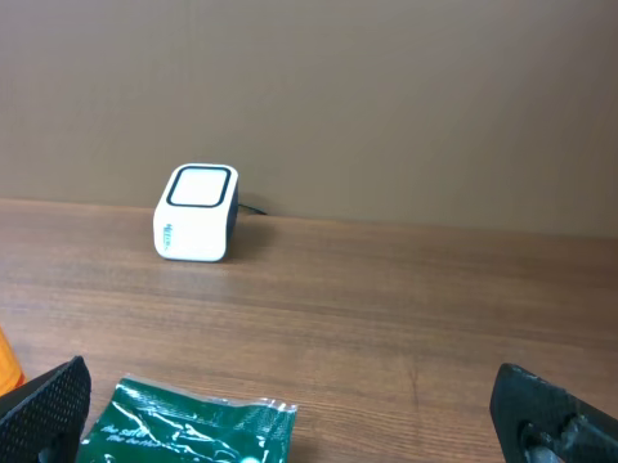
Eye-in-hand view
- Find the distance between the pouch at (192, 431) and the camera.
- 26.8 cm
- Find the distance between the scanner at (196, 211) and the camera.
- 49.3 cm
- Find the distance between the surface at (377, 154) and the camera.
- 59.2 cm
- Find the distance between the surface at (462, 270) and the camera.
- 51.9 cm
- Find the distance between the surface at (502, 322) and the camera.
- 42.8 cm
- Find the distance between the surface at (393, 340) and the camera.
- 39.5 cm
